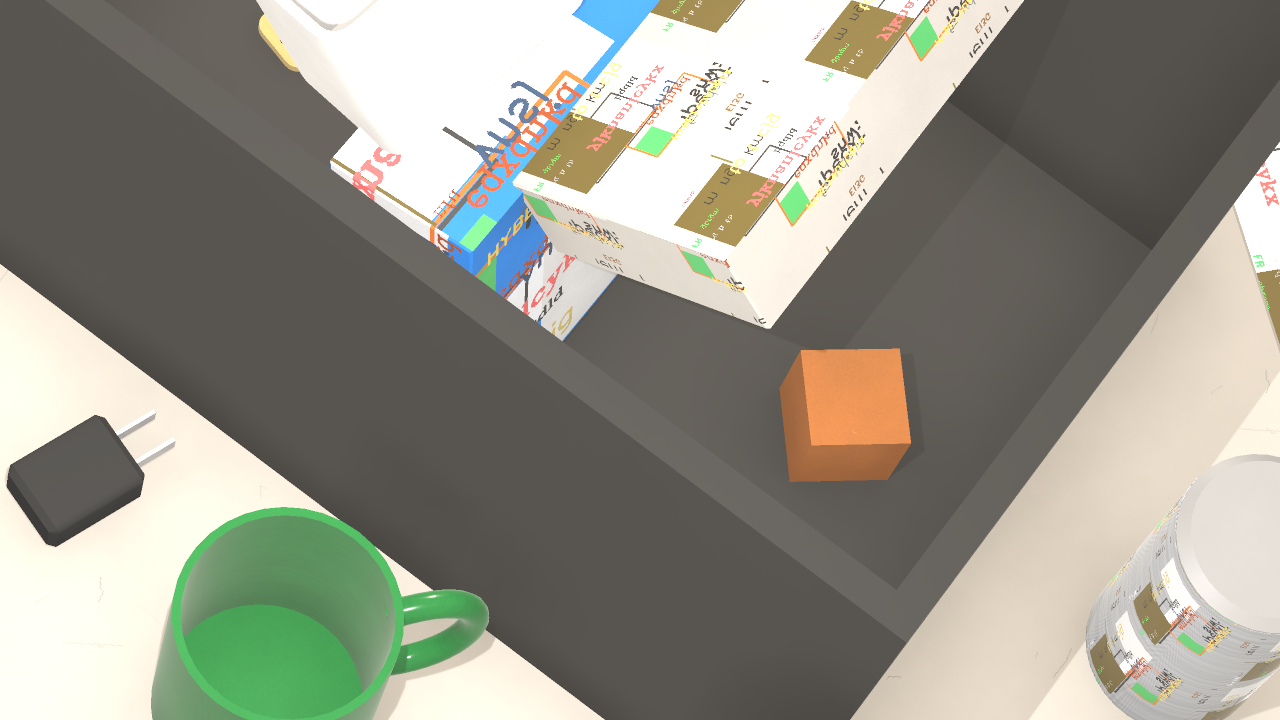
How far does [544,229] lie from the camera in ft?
4.670

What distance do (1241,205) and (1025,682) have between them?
0.928m

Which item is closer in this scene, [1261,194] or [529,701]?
[529,701]

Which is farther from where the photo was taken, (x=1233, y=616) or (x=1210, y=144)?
(x=1210, y=144)

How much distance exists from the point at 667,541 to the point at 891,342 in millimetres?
252

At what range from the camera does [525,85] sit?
1.427 m

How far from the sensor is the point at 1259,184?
2.434 metres

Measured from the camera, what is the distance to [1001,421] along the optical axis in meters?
1.582

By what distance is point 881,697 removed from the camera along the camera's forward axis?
1.534 meters

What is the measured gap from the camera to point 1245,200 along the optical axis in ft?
7.967

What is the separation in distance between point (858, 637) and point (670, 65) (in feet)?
0.704

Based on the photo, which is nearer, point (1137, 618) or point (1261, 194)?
point (1137, 618)

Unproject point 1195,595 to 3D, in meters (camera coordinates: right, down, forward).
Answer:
(0.191, 0.081, 1.444)

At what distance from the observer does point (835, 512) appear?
155.5 centimetres

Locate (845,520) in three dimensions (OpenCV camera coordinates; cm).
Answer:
(7.6, 5.9, 155.5)

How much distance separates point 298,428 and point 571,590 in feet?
0.389

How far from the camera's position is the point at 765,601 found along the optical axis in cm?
134.7
